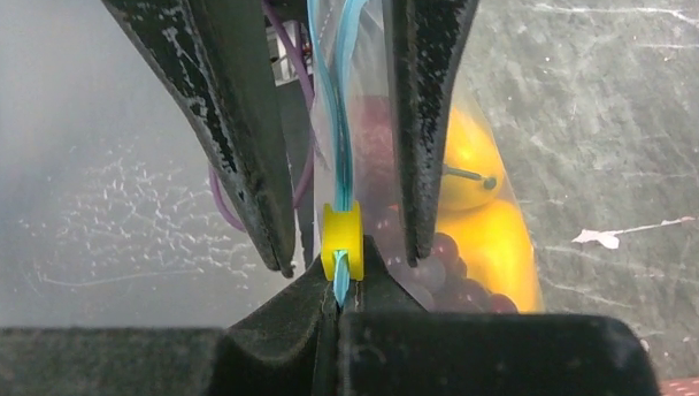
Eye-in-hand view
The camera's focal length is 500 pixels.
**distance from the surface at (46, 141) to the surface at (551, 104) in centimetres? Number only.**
52.1

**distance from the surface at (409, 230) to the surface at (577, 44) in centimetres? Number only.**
36.9

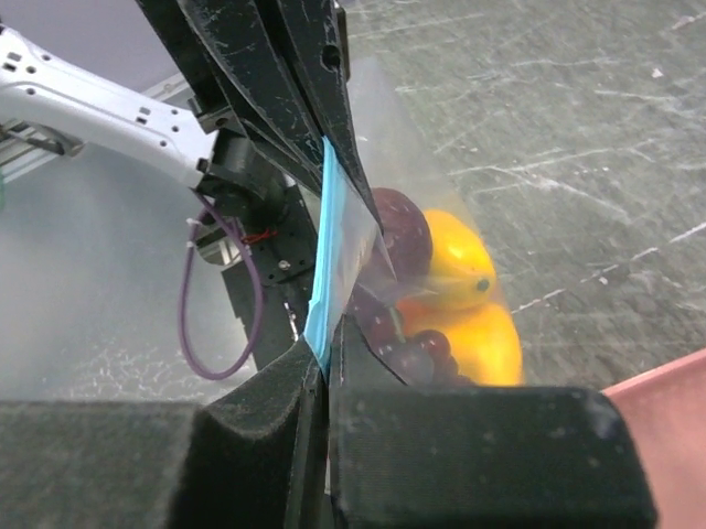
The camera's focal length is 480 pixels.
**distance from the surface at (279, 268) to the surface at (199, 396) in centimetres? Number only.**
17.2

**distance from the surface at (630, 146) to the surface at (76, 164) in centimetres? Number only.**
74.9

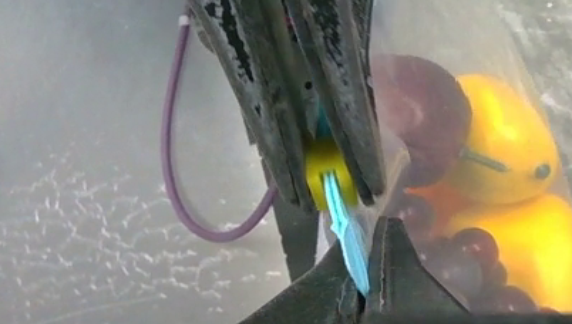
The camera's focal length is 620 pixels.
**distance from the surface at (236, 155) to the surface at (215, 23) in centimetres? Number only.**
39.5

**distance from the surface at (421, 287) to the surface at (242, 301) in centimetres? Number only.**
38.9

